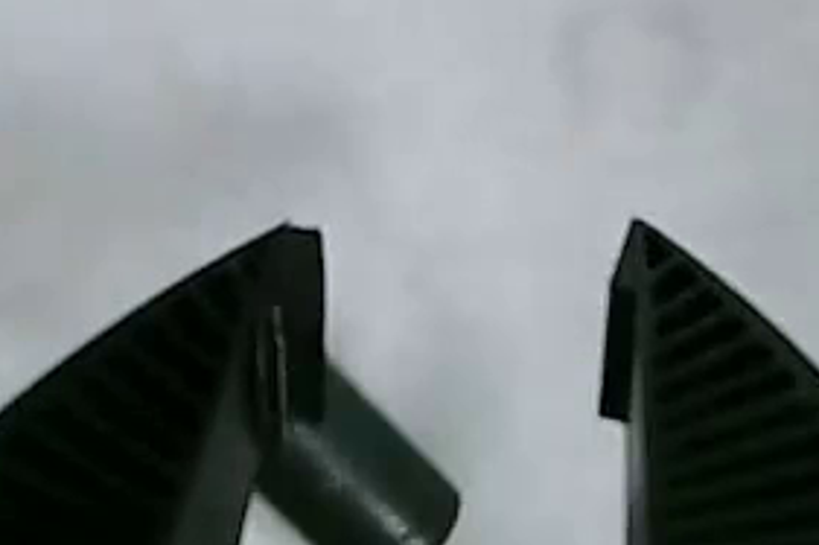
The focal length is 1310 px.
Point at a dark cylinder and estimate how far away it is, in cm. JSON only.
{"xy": [345, 476], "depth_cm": 15.9}
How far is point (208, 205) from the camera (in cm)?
17.0
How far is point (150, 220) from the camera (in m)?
0.17
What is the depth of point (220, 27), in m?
0.17
